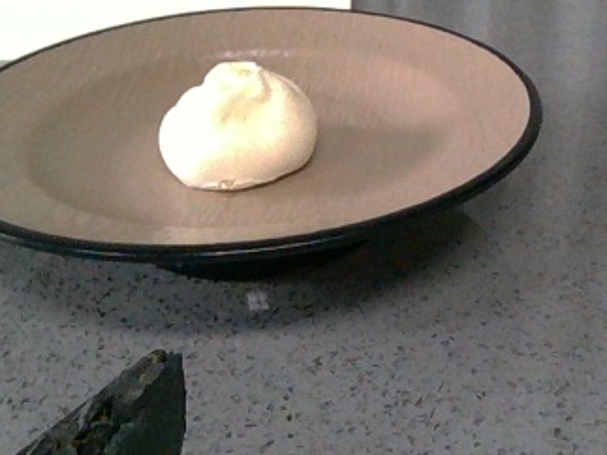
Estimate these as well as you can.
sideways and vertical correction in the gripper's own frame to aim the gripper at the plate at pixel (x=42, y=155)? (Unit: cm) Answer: It's 14.3 centimeters to the left and 5.0 centimeters down in the gripper's frame.
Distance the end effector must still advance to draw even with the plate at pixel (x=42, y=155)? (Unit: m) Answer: 0.168 meters more.
